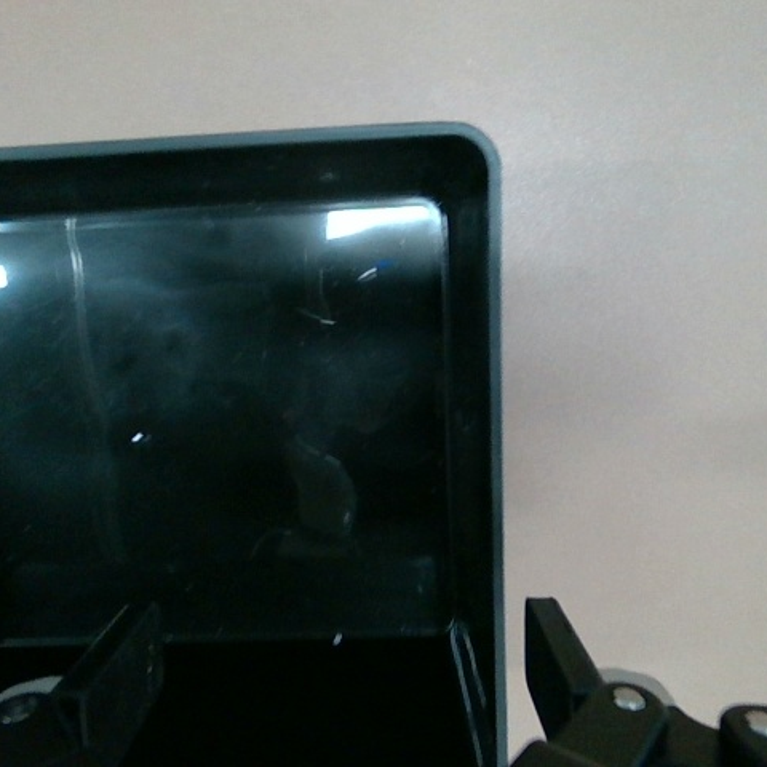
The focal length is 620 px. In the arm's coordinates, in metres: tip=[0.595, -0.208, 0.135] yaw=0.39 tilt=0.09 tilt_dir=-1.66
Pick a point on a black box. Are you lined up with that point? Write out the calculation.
Black box: at (182, 374)
Spot straight below the gripper: (372, 447)
Offset right in the image ≈ -0.092 m
Offset up in the image ≈ 0.038 m
Image right, in the arm's axes = (cos(yaw), sin(yaw)) = (cos(0.39), sin(0.39)) = (0.925, 0.380)
Image up, in the arm's axes = (-sin(yaw), cos(yaw)) = (-0.380, 0.925)
Move = offset right * image right + offset up * image up = -0.092 * (0.925, 0.380) + 0.038 * (-0.380, 0.925) = (-0.100, 0.000) m
Target = tip + move = (0.595, -0.208) + (-0.100, 0.000) = (0.495, -0.208) m
Distance to move = sqrt((-0.100)^2 + 0.000^2) = 0.100 m
Lined up (within 0.02 m)? 0.100 >= 0.02, so no
